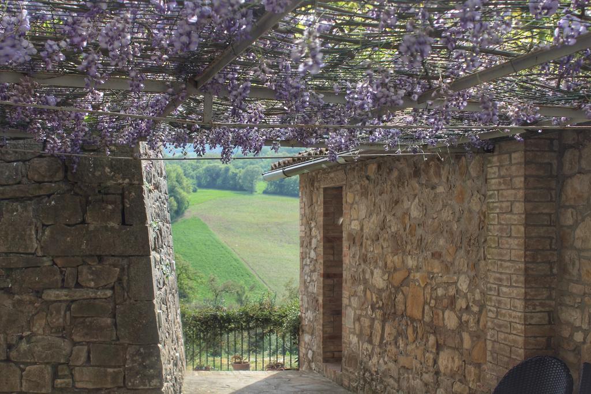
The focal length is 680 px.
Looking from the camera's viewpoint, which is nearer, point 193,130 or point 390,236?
point 193,130

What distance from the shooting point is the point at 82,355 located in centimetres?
480

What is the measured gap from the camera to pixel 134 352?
484cm

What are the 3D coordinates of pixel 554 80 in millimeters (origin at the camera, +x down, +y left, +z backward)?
(-527, -1173, -3059)

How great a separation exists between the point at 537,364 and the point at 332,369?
3.78m

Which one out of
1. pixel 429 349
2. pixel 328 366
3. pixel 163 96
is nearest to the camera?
pixel 163 96

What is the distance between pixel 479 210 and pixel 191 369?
19.6ft

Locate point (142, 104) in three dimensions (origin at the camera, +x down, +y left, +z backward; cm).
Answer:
(-50, 83, -366)

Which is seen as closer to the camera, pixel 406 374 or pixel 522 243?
pixel 522 243

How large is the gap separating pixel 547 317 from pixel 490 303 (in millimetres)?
436

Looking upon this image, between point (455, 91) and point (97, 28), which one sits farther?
point (455, 91)

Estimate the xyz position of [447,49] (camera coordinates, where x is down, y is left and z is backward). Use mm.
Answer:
(-547, -566, -2516)

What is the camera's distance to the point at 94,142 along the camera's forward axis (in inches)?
186

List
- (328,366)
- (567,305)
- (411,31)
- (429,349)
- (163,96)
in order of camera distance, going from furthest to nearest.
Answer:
(328,366), (429,349), (567,305), (163,96), (411,31)

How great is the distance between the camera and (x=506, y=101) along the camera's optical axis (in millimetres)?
3312

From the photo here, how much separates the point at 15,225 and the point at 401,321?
3235mm

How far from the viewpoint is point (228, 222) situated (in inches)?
1174

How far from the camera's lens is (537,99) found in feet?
10.8

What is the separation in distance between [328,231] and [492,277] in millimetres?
3486

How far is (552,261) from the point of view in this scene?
4184mm

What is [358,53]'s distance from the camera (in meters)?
2.67

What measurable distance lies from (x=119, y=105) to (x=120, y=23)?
146cm

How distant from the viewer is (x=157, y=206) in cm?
604
